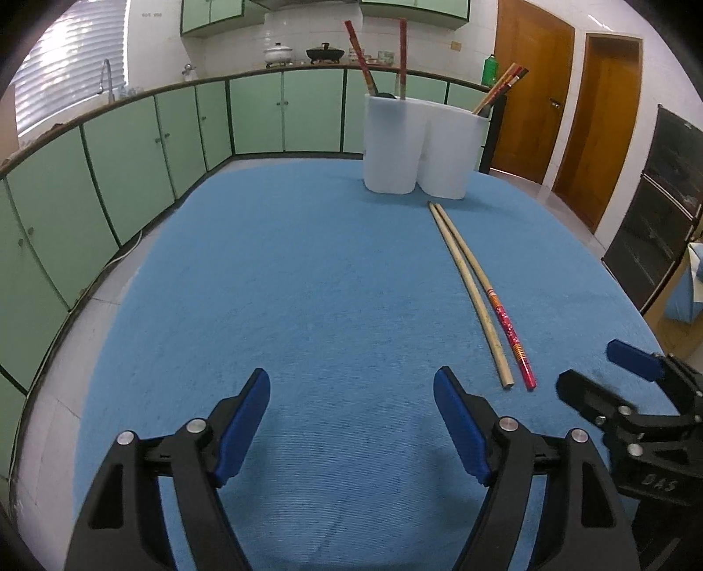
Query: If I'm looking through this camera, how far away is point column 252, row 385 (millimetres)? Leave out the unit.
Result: 98
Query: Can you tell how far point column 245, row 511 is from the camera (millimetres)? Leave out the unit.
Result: 92
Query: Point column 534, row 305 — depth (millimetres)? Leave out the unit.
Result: 197
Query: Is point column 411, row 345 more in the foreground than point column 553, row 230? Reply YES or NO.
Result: YES
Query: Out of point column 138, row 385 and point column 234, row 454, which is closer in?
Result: point column 234, row 454
